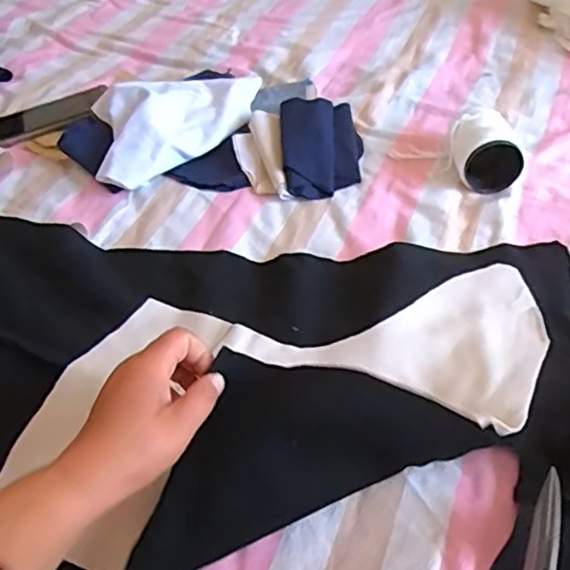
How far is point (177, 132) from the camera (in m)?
0.716
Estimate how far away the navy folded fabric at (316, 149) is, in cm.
70.8
